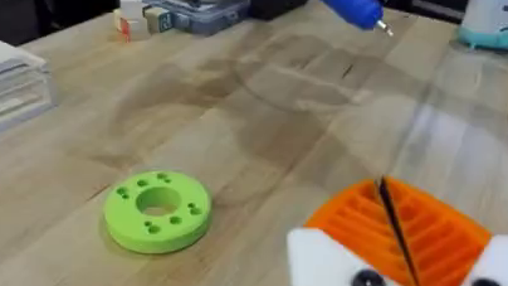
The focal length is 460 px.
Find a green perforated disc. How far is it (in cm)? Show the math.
Location: (160, 202)
Edges: (104, 212), (210, 212)
Size in the image = 210 - 104 = 106 px
Real size: about 8.5 cm
Distance from the camera = focal length * real size / size in the image = 460 * 8.5 / 106 = 36.9 cm
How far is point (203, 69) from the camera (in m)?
0.64
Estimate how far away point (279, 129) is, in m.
0.53
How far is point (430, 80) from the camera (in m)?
0.68
